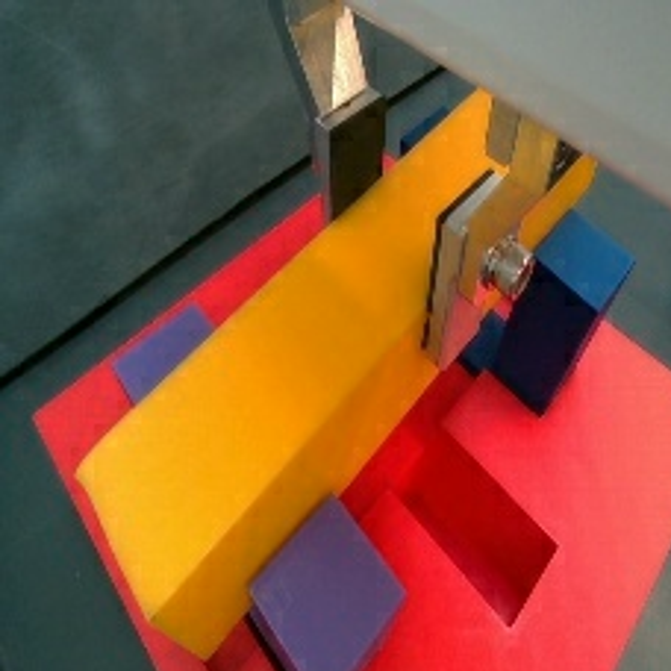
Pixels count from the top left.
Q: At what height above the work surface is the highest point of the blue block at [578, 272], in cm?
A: Its top is 11.1 cm up.
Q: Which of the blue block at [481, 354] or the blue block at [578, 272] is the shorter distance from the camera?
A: Going with the blue block at [578, 272].
